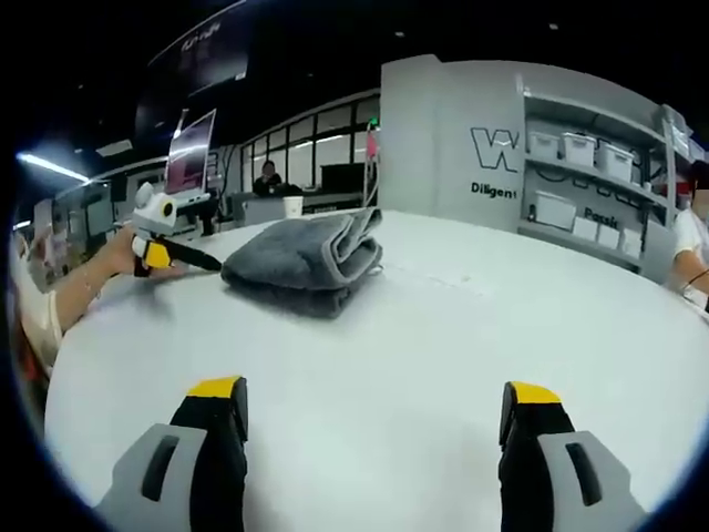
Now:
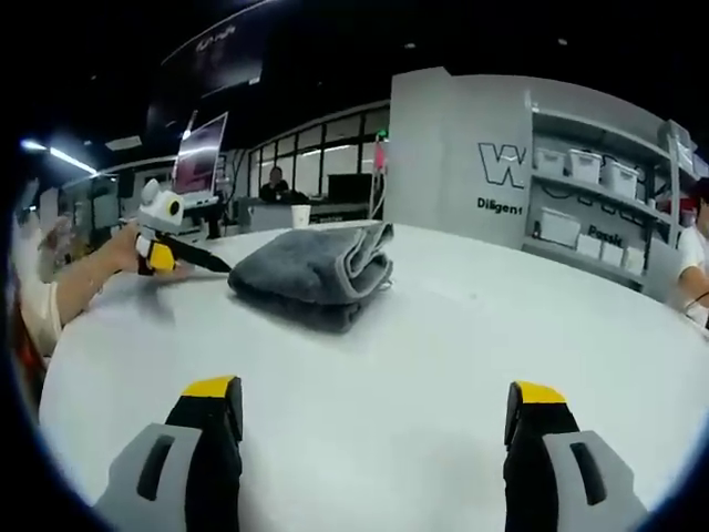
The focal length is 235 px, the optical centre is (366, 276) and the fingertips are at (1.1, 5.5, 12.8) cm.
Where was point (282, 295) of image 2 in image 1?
[272, 284]
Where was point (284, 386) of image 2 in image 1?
[277, 374]
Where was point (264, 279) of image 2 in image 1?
[254, 271]
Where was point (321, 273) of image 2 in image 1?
[310, 259]
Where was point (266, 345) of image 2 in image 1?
[261, 336]
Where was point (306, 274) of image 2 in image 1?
[295, 262]
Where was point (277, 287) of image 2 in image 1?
[267, 277]
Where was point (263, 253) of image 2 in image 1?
[253, 244]
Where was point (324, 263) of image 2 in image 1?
[312, 250]
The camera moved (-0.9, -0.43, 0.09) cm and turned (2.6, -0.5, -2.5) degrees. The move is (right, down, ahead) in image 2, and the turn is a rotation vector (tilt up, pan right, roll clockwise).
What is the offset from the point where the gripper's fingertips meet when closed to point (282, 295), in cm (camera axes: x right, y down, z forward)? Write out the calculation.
Match in image 1: (272, 284)
Lens distortion: small
With the camera's turn undone = (272, 284) rotated by (-2.6, 0.5, 2.5) degrees = (274, 291)
Parallax in x = 274 − 282 = -8 px, too small to triangulate
Depth by eye ≈ 24.3 cm
Right of the camera ≈ -9.2 cm
Down from the camera ≈ 2.0 cm
From the fingertips = (right, down, depth) − fingertips = (-9.2, 2.0, 24.3) − (1.1, 5.5, 12.8) = (-10.3, -3.5, 11.5) cm
If I closed now, would that point be between the fingertips? no
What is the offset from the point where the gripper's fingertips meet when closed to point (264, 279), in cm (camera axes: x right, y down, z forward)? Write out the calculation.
Match in image 1: (254, 271)
Lens distortion: small
With the camera's turn undone = (254, 271) rotated by (-2.6, 0.5, 2.5) degrees = (257, 277)
Parallax in x = 257 − 264 = -7 px, too small to triangulate
Depth by eye ≈ 24.6 cm
Right of the camera ≈ -11.5 cm
Down from the camera ≈ 0.3 cm
From the fingertips = (right, down, depth) − fingertips = (-11.5, 0.3, 24.6) − (1.1, 5.5, 12.8) = (-12.6, -5.2, 11.8) cm
If I closed now, would that point be between the fingertips? no
